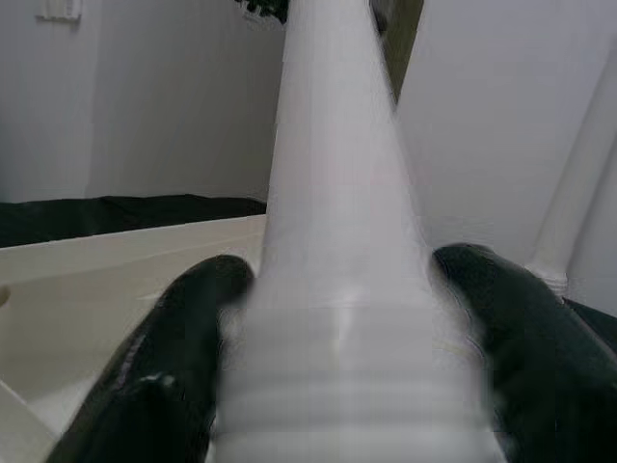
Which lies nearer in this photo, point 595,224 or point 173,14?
point 595,224

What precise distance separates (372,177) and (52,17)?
1.125 metres

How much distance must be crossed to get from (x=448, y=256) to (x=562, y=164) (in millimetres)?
514

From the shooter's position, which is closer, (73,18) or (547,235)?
(547,235)

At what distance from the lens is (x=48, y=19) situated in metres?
0.909

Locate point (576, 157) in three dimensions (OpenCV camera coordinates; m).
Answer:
(0.330, -0.086, 0.477)

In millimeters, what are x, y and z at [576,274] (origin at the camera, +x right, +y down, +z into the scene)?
(334, 58, 483)

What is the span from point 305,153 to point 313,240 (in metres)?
0.022

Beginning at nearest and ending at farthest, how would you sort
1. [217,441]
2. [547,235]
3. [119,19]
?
1. [217,441]
2. [547,235]
3. [119,19]

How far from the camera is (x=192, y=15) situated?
0.856 meters

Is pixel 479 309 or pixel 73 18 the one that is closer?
pixel 479 309

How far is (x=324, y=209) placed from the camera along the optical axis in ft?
0.233

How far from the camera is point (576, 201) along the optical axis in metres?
0.477

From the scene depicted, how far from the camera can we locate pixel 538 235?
0.473 meters

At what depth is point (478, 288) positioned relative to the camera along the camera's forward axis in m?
0.071

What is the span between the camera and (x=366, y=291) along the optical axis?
0.062m

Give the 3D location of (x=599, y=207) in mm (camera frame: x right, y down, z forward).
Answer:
(354, -24, 471)

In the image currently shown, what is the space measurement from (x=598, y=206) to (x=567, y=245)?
60 millimetres

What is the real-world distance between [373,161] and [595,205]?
0.520m

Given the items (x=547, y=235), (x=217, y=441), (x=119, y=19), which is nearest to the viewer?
(x=217, y=441)

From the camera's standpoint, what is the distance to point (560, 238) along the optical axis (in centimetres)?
46.7

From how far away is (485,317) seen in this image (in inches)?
2.65
